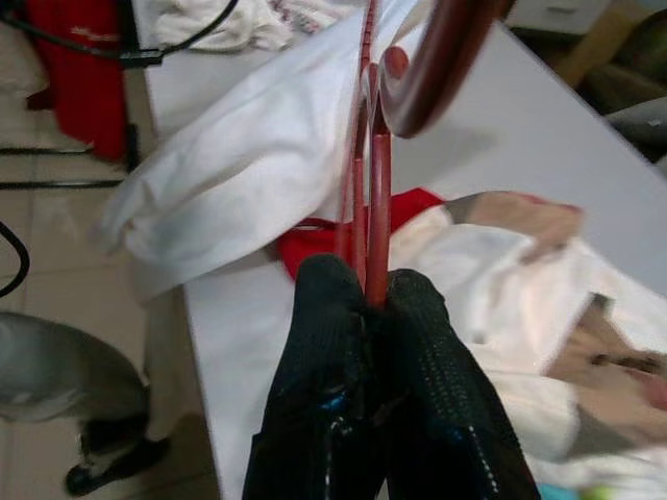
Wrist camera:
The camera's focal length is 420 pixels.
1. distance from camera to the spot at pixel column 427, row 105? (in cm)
roughly 6.7 cm
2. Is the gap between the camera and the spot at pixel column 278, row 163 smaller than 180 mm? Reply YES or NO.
NO
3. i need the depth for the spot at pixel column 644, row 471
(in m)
roughly 0.211 m
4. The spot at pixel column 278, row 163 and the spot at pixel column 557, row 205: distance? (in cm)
roughly 20.6 cm
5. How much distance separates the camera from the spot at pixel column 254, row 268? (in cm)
roughly 32.4 cm
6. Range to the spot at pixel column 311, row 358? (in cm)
roughly 6.3 cm
